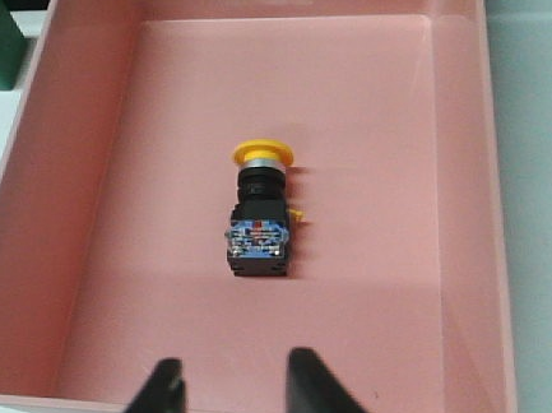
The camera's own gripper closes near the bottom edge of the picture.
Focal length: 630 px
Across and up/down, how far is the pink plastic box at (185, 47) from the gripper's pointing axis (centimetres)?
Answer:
Move the gripper 3.9 cm left and 3.4 cm up.
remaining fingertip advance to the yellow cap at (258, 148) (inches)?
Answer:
Close to 10.7 in.
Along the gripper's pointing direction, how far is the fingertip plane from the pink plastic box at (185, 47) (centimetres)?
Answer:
The pink plastic box at (185, 47): 38.6 cm.
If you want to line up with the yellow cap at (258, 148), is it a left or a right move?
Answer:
Pretty sure it's right.
